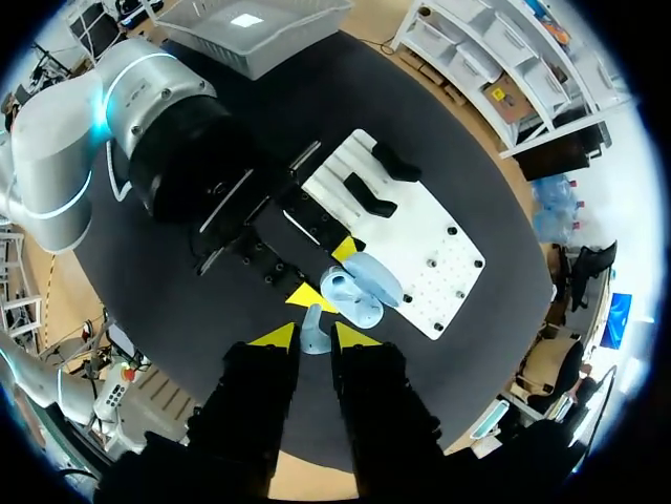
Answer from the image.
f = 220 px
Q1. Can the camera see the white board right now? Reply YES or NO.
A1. YES

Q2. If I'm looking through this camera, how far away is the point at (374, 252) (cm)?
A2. 27.6 cm

